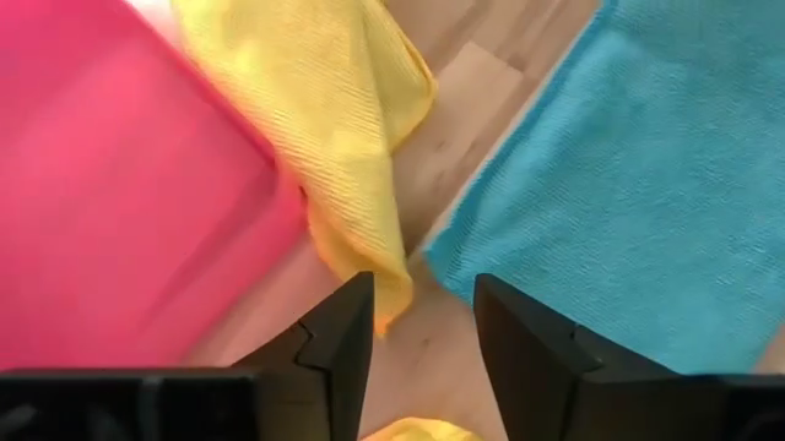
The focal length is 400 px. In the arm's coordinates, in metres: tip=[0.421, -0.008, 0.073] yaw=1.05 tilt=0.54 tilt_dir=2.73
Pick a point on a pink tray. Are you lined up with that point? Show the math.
Pink tray: pixel (151, 202)
Going straight down, the gripper lands at: (428, 296)
Gap right in the picture ≈ -0.148 m
Gap up in the picture ≈ 0.050 m
Picture right, in the arm's axes = (cos(yaw), sin(yaw)) = (cos(1.05), sin(1.05)) = (0.498, 0.867)
Picture up, in the arm's axes = (-sin(yaw), cos(yaw)) = (-0.867, 0.498)
Move = gap right * picture right + gap up * picture up = -0.148 * (0.498, 0.867) + 0.050 * (-0.867, 0.498) = (-0.117, -0.103) m
Target = tip + move = (0.421, -0.008) + (-0.117, -0.103) = (0.304, -0.111) m
Length of the move = sqrt((-0.117)^2 + (-0.103)^2) = 0.156 m
Lined up (within 0.02 m)? 0.156 >= 0.02, so no
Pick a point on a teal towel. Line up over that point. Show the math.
Teal towel: pixel (620, 214)
Going straight down, the gripper lands at: (428, 296)
Gap right in the picture ≈ 0.094 m
Gap up in the picture ≈ 0.039 m
Picture right, in the arm's axes = (cos(yaw), sin(yaw)) = (cos(1.05), sin(1.05)) = (0.498, 0.867)
Picture up, in the arm's axes = (-sin(yaw), cos(yaw)) = (-0.867, 0.498)
Move = gap right * picture right + gap up * picture up = 0.094 * (0.498, 0.867) + 0.039 * (-0.867, 0.498) = (0.013, 0.101) m
Target = tip + move = (0.421, -0.008) + (0.013, 0.101) = (0.434, 0.093) m
Length of the move = sqrt(0.013^2 + 0.101^2) = 0.102 m
Already lined up (within 0.02 m)? 0.102 >= 0.02, so no
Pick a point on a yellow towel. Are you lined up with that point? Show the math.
Yellow towel: pixel (312, 61)
Going straight down, the gripper lands at: (428, 296)
Gap right in the picture ≈ -0.047 m
Gap up in the picture ≈ 0.093 m
Picture right, in the arm's axes = (cos(yaw), sin(yaw)) = (cos(1.05), sin(1.05)) = (0.498, 0.867)
Picture up, in the arm's axes = (-sin(yaw), cos(yaw)) = (-0.867, 0.498)
Move = gap right * picture right + gap up * picture up = -0.047 * (0.498, 0.867) + 0.093 * (-0.867, 0.498) = (-0.104, 0.006) m
Target = tip + move = (0.421, -0.008) + (-0.104, 0.006) = (0.317, -0.002) m
Length of the move = sqrt((-0.104)^2 + 0.006^2) = 0.104 m
Lined up (within 0.02 m)? 0.104 >= 0.02, so no
